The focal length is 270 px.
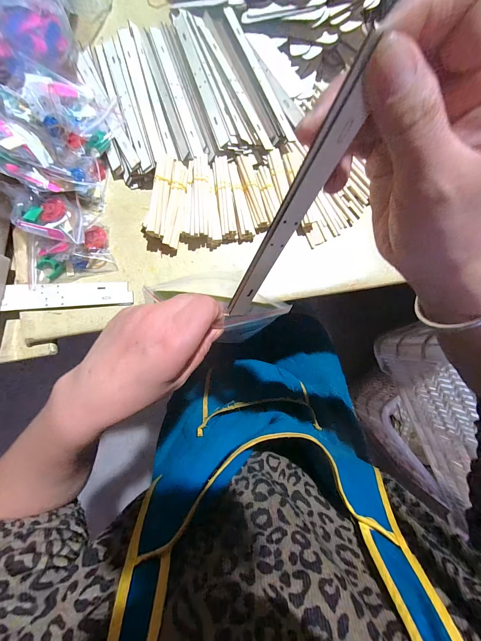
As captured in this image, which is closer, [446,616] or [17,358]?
[446,616]

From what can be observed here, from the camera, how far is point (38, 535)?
0.761ft

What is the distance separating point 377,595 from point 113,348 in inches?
9.89

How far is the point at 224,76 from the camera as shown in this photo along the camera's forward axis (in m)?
0.361

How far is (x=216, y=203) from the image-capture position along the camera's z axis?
1.173ft

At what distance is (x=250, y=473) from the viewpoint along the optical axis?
275mm

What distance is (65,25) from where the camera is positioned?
0.324 m

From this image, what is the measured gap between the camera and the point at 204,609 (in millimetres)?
169

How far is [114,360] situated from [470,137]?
24.3 centimetres

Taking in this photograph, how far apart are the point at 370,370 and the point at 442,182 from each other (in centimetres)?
88.9

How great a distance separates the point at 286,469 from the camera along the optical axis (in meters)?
0.278

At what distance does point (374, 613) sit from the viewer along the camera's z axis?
0.551 ft

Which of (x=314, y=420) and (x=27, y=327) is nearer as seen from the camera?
(x=27, y=327)

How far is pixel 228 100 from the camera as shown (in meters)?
0.359

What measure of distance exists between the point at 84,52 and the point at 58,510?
0.580 m

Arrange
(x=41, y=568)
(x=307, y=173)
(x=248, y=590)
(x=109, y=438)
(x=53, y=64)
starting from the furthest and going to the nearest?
(x=109, y=438), (x=53, y=64), (x=41, y=568), (x=248, y=590), (x=307, y=173)

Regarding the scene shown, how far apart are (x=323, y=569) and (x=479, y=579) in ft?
0.357

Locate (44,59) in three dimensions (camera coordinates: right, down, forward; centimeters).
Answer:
(-24.0, -32.0, 32.7)

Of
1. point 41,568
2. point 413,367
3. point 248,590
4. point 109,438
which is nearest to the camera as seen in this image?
point 248,590

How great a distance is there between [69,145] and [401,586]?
0.537 m

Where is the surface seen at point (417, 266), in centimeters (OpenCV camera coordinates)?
(11.8, -3.6, 17.9)

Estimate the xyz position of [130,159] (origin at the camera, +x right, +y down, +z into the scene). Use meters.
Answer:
(-0.144, -0.212, 0.350)

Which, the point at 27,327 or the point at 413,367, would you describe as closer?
the point at 27,327
